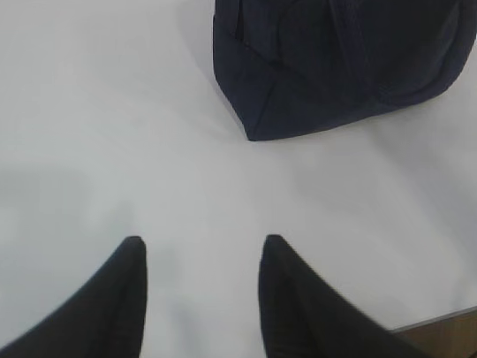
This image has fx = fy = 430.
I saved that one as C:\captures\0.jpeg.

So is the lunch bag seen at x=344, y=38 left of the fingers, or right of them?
Right.
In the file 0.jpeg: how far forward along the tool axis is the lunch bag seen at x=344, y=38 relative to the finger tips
22.7 cm.
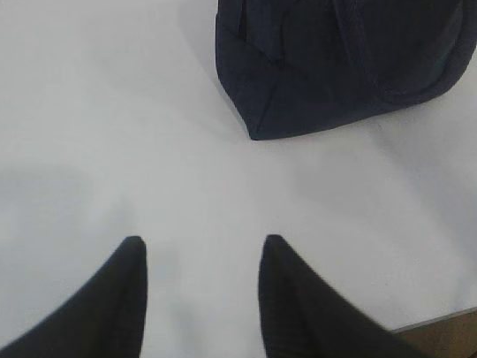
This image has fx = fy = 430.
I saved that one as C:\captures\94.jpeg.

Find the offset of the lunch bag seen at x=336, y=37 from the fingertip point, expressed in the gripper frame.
10.2 cm to the right, 3.5 cm up, 23.4 cm forward.
